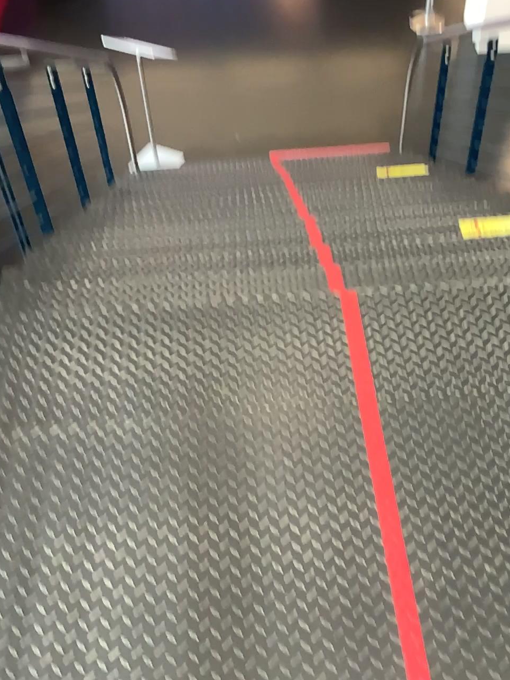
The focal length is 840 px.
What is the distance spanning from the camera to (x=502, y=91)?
4433mm

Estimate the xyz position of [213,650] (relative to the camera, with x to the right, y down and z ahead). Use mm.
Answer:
(-82, 619, 1712)

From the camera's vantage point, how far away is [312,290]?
2.49 metres

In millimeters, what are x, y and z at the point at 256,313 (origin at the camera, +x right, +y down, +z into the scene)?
(6, -74, 2384)

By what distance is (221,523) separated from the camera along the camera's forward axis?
1896 mm

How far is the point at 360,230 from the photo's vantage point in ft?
10.6

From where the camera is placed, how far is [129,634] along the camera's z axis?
174cm

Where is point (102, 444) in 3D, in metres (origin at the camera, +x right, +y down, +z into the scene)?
(-0.37, 0.25, 2.06)

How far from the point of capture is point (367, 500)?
1.91 m

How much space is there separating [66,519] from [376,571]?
70 centimetres

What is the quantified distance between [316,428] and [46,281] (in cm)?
117

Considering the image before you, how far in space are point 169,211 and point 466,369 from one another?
223 cm

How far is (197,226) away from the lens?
361 cm

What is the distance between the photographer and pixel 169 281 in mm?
2704

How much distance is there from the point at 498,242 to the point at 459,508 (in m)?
1.23

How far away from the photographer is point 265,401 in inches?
83.2
